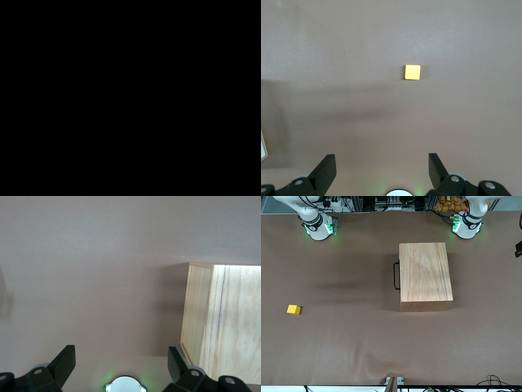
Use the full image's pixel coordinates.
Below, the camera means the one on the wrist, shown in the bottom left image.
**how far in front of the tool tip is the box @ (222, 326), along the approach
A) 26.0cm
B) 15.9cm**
A) 26.0cm

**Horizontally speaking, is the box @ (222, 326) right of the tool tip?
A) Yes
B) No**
A) Yes

